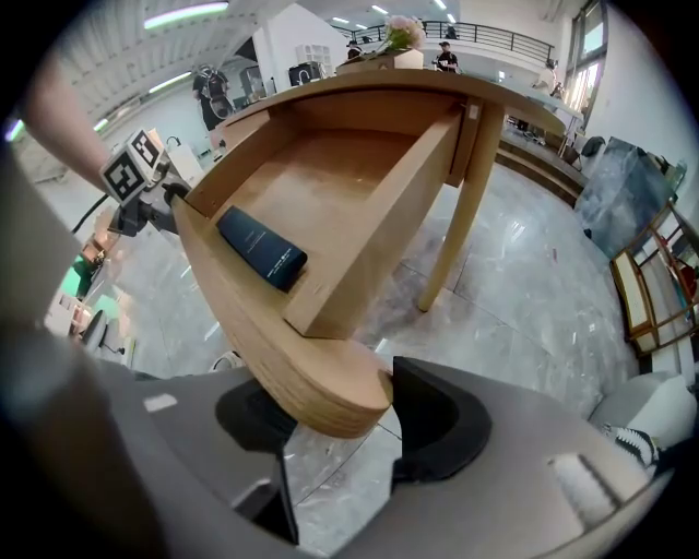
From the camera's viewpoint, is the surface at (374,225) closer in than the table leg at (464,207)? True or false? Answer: True.
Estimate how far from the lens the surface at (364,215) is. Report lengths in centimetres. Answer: 8 centimetres.
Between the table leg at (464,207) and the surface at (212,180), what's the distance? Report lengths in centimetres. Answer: 42 centimetres.
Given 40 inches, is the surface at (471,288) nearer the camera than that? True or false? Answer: True.
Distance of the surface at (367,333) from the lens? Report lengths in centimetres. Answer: 40 centimetres.
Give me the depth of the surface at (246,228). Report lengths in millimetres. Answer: 165 millimetres.
